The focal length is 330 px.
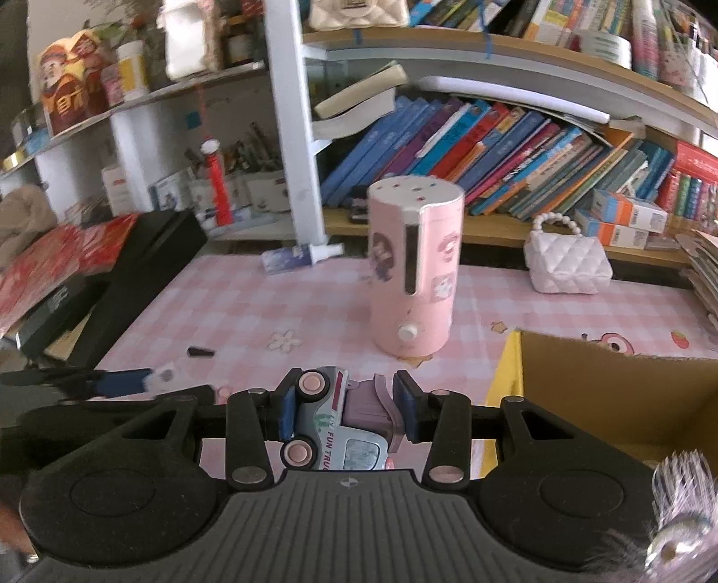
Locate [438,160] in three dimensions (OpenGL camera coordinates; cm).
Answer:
(14.2, 21.1, -47.3)

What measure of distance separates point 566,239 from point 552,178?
123 mm

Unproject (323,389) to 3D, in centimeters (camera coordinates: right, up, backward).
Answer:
(-0.8, -3.2, -11.5)

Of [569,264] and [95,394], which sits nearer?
[95,394]

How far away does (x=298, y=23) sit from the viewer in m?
0.32

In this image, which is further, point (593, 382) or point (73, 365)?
point (73, 365)

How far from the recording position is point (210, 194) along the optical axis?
0.66 meters

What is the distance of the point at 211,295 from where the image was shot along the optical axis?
0.45 metres

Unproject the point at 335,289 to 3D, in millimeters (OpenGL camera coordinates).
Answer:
(-14, 11, -440)

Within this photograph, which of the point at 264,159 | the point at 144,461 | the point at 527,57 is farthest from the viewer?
the point at 264,159

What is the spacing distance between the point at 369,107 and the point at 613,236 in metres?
0.43

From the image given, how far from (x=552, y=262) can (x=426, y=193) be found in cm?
23.5

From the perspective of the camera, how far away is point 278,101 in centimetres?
38.1

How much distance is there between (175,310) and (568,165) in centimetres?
63.9

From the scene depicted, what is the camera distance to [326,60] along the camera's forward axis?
44.4 cm

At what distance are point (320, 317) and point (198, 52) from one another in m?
0.38

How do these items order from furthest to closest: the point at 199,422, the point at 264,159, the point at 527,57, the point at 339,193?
the point at 264,159 → the point at 339,193 → the point at 527,57 → the point at 199,422

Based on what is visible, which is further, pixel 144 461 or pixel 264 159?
pixel 264 159

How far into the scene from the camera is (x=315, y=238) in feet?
1.64

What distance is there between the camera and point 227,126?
0.70 metres

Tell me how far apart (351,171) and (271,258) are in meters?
0.19

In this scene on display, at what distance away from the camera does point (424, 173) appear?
49.0 cm

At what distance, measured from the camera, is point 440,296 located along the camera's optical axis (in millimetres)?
292
